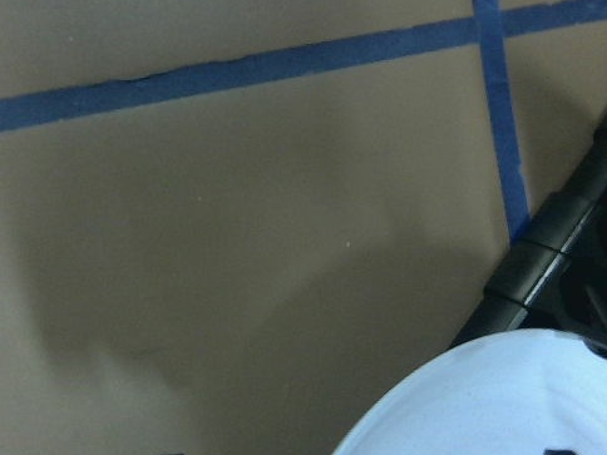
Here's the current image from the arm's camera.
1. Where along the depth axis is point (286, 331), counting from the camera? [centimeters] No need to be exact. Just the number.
21
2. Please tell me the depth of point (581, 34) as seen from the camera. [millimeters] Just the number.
224
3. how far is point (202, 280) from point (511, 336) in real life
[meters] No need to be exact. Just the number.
0.10
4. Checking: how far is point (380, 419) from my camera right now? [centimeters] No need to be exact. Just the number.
18
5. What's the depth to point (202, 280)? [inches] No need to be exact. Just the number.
8
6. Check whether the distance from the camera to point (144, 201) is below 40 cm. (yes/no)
Yes
